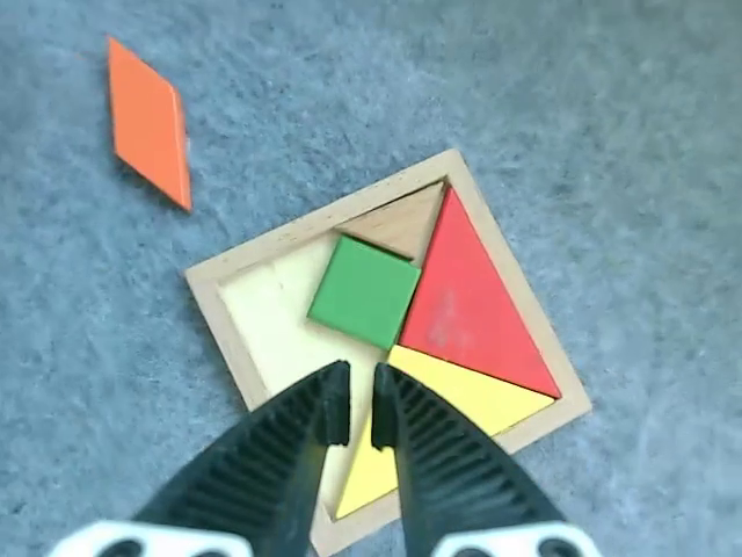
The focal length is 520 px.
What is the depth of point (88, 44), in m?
0.213
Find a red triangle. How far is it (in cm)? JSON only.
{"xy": [465, 322], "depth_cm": 20.5}
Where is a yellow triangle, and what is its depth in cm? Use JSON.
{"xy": [493, 403], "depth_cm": 20.3}
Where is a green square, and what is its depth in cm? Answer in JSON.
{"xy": [366, 287], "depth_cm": 20.3}
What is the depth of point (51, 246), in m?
0.203
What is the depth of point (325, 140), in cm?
21.9
